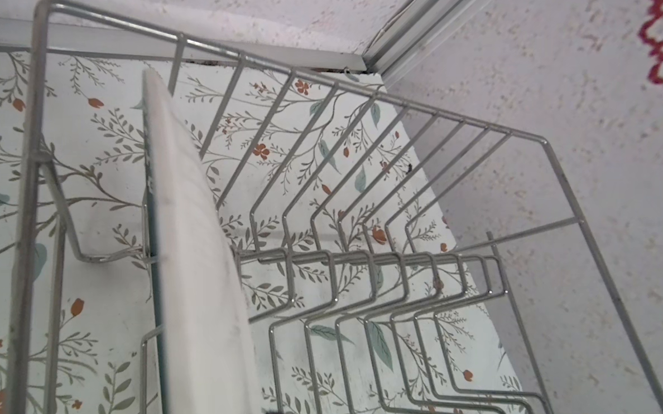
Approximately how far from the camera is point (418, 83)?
491 mm

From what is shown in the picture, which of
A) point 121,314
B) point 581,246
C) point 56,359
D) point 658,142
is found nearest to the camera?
point 56,359

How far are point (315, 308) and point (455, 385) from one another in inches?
5.76

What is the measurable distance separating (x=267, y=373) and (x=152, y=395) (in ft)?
0.238

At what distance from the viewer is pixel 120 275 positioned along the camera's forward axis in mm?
192

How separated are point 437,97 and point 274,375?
0.363 meters

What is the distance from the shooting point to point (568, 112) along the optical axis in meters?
0.403

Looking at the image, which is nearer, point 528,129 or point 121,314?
point 121,314

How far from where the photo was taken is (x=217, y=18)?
328 mm

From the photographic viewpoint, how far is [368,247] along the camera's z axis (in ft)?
1.087

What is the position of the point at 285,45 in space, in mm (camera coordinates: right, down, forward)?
(-53, -159, 401)

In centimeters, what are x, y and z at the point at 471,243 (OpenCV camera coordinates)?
(15.0, 4.1, 47.2)

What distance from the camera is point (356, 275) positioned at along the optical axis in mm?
313

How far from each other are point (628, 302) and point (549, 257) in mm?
64

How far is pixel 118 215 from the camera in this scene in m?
0.203

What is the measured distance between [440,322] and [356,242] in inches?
4.09

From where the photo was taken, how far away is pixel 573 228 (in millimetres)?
411

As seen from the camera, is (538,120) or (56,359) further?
(538,120)

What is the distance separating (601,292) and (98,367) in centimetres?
42.7

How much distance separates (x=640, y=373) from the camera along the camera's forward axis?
0.394 m

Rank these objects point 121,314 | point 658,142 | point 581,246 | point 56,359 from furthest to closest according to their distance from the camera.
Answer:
point 581,246 > point 658,142 > point 121,314 > point 56,359

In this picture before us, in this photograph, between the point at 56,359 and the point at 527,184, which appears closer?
the point at 56,359

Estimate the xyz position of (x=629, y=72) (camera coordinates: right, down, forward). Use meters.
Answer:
(0.233, -0.102, 0.374)
